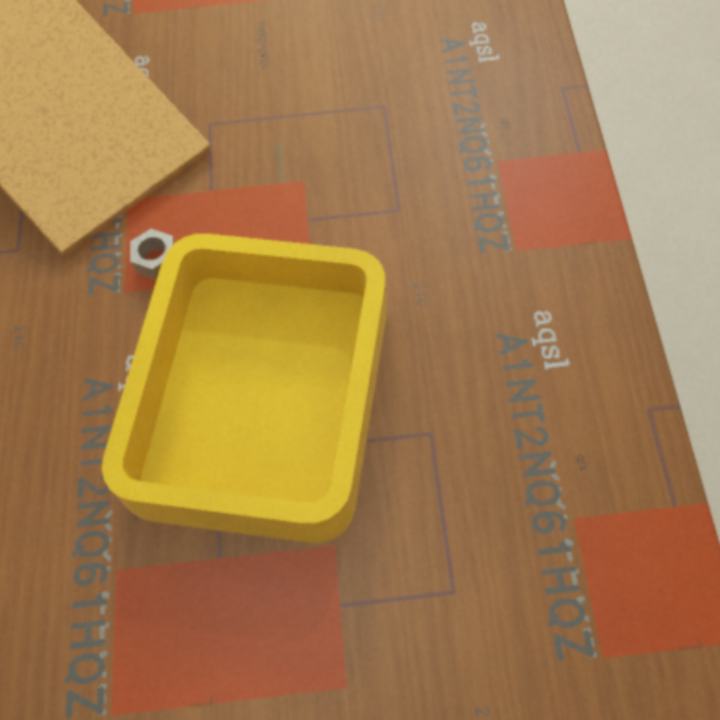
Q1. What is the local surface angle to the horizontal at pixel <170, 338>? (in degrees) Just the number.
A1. 90

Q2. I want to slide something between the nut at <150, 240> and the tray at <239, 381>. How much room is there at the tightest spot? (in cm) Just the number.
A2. 0.7

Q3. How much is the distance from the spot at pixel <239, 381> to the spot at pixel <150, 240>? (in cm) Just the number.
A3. 8.5

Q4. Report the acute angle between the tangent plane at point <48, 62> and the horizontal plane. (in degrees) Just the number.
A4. 17

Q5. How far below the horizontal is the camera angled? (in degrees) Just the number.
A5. 63

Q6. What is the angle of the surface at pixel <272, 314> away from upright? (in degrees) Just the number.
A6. 90

